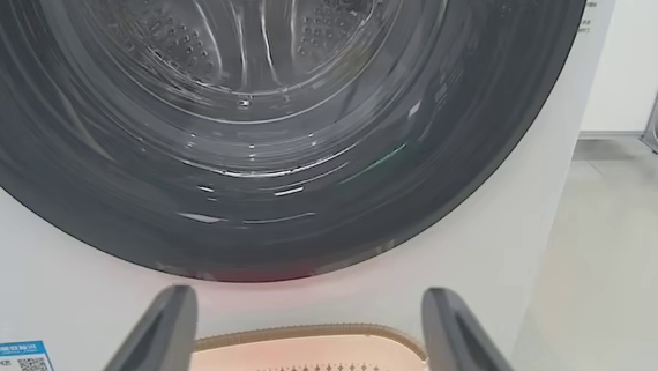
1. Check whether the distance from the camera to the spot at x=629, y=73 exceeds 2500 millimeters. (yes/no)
No
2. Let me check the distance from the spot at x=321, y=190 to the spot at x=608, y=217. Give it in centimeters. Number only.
78.4
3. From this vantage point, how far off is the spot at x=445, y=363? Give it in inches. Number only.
3.5
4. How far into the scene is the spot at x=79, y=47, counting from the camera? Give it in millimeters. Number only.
438
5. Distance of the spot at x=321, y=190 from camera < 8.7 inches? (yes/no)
No
